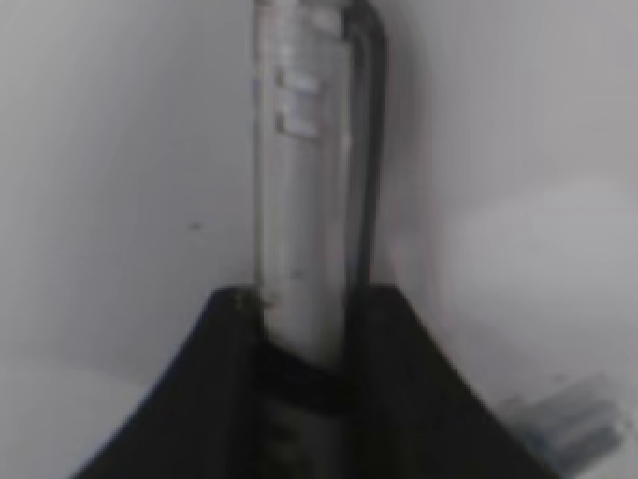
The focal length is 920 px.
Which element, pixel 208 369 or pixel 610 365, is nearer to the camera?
pixel 208 369

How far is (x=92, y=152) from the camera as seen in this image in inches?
4.37

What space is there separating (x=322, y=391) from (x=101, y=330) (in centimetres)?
3.3

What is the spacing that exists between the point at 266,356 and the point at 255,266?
10 mm

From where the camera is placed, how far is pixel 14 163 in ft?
0.366

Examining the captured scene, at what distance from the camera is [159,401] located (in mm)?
91

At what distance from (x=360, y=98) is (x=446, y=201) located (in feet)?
0.062

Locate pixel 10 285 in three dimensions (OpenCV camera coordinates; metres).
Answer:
(-0.039, 0.006, 0.119)

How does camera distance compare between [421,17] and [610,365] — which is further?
[610,365]

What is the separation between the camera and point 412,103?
0.357 feet

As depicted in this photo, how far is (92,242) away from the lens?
0.116 meters

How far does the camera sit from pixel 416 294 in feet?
0.395

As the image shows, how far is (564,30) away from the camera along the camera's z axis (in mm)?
106

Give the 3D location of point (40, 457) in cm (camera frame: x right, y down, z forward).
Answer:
(-3.8, 2.9, 13.0)

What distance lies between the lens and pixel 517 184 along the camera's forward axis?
0.114 meters

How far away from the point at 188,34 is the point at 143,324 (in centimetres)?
3.9

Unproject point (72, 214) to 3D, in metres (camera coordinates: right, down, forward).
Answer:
(-0.031, -0.003, 0.115)

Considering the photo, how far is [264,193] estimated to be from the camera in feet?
0.335

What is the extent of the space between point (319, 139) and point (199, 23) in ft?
0.068

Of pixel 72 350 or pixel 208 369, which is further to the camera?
pixel 72 350
